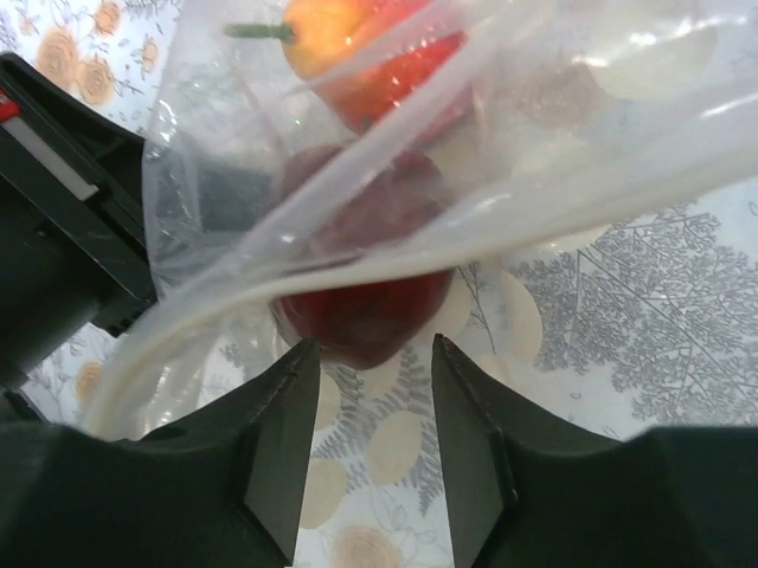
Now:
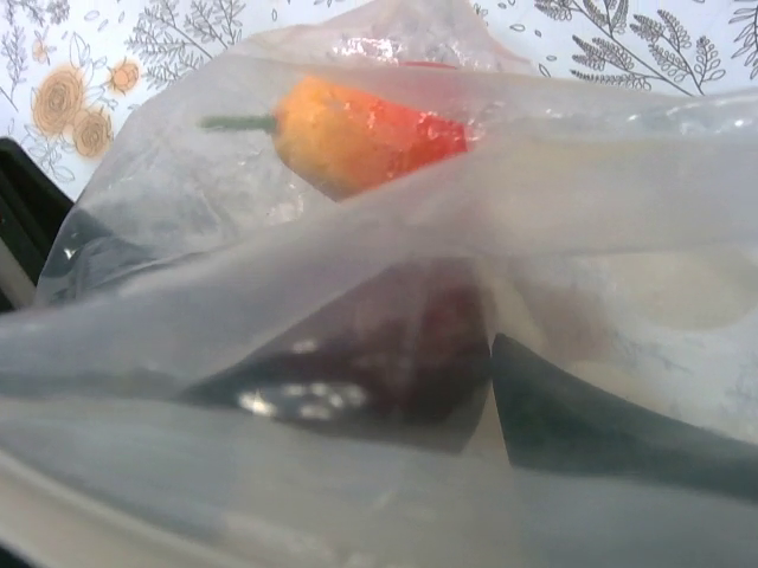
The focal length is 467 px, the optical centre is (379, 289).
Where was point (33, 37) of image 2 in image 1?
[16, 13]
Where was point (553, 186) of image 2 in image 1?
out of view
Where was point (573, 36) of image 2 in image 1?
out of view
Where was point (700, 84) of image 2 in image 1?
out of view
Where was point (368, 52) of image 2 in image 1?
out of view
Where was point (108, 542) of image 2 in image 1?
on the gripper
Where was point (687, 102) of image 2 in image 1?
out of view
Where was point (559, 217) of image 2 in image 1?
out of view
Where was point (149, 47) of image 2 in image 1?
out of view
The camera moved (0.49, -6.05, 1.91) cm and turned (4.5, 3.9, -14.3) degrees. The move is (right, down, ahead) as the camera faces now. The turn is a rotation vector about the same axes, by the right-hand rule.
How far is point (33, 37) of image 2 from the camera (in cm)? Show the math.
In image 1: (16, 13)
Lens distortion: small
Corrected for the turn = (16, 13) rotated by (-4.5, -3.9, 14.3) degrees = (60, -36)
Shift in y = -36 - 37 = -73 px
Pixels from centre = -36 - 289 = -325 px
Depth = (focal length × move down - pixels from centre × move ahead) / shift = (467 × (-6.05) - (-325) × 1.91) / (-73) = (-2825.35 - (-620.75)) / (-73) = -2204.6 / (-73) = 30.2 cm
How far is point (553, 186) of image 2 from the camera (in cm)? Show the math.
In image 1: out of view, so can't triangulate
Depth ≈ 17.2 cm
